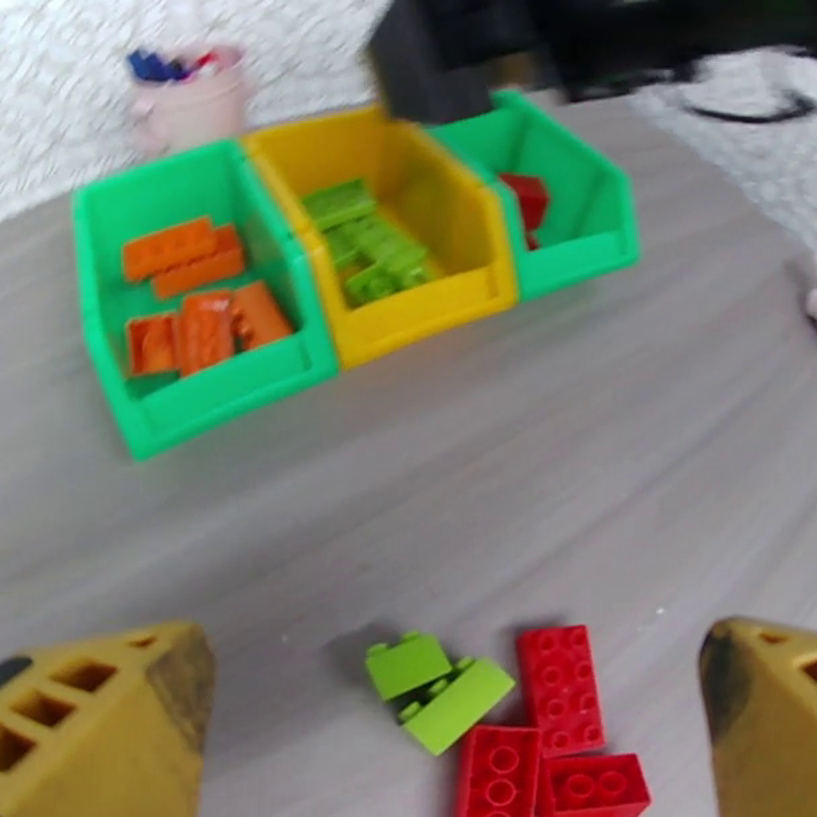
Swinging the camera left or right: which one points it more at the red bricks?
(1) left
(2) right
Answer: (2)
If an object sitting exactly at the photo's centre swapped places with the red bricks, which way would the red bricks move, right or left?
(1) left
(2) right
Answer: (1)
